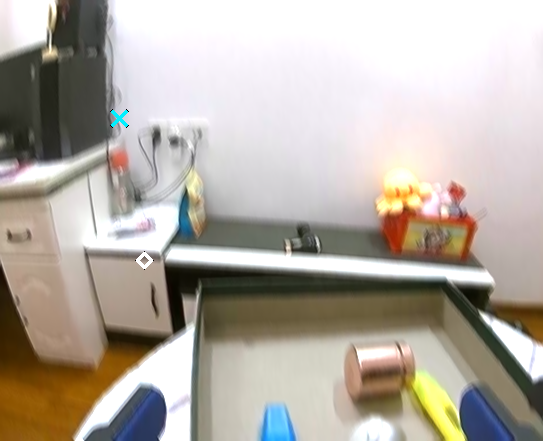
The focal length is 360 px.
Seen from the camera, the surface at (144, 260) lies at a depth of 1.119 meters.
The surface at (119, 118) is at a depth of 1.335 meters.
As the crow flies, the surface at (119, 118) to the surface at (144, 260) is 0.628 meters.
